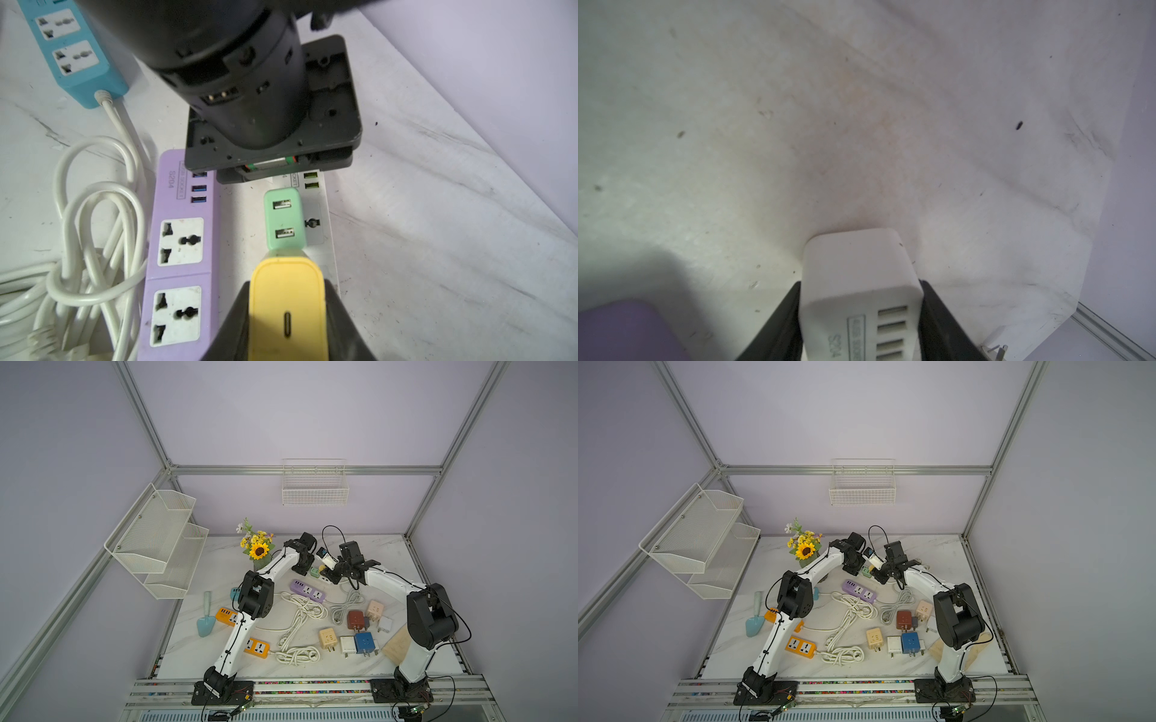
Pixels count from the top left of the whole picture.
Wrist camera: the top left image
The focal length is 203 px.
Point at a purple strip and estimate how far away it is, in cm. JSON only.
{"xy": [181, 244], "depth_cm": 16.5}
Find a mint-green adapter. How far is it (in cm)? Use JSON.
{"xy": [283, 219], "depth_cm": 13.7}
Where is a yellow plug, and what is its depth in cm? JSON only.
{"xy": [286, 322], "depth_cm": 7.3}
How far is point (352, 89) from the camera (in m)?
0.11
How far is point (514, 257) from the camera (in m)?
0.23
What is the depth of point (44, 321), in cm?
14.3
